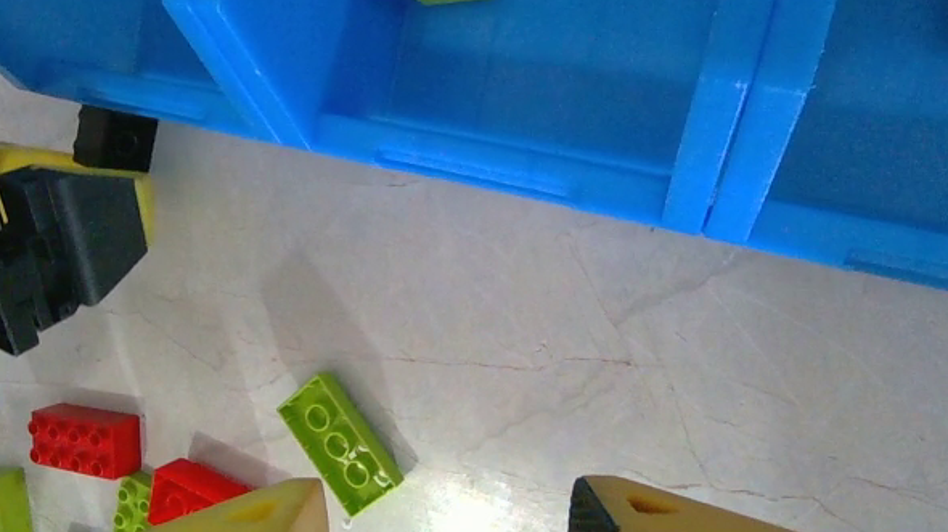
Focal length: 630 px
Input: Suppose the wrist-camera picture is spun 180 degrees. Of the black brick at [114, 139] or the green brick at [339, 442], which ends up closer to the image's top? Return JSON.
Output: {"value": "the green brick"}
Input: If a crop box centered on the green brick at [339, 442] were slid until it was centered on the black brick at [114, 139], would it slide left or right? Return JSON.
Output: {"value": "left"}
Input: Relative to the black brick at [114, 139], which way, left or right in the camera view, is the gripper's sideways misalignment? Return JSON.
Output: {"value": "right"}
